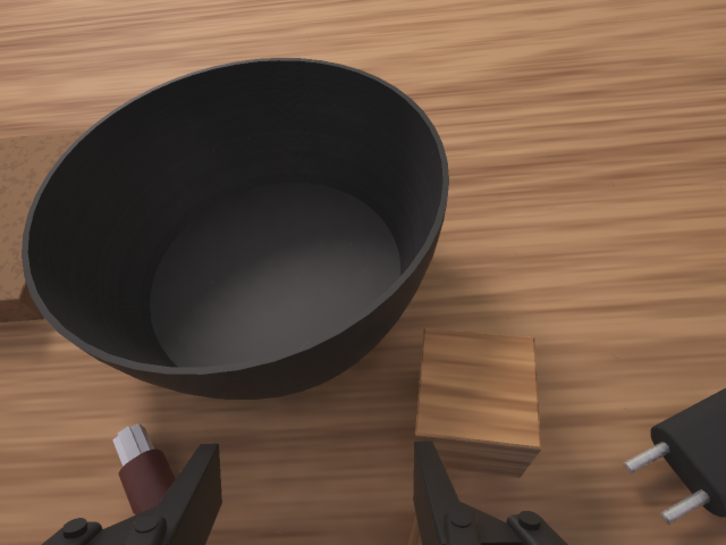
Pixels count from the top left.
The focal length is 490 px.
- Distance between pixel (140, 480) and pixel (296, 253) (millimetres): 126
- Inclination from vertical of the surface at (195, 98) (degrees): 8
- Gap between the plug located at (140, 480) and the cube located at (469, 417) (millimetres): 94
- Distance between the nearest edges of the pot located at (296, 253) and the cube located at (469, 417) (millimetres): 10
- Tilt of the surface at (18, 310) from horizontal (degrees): 90
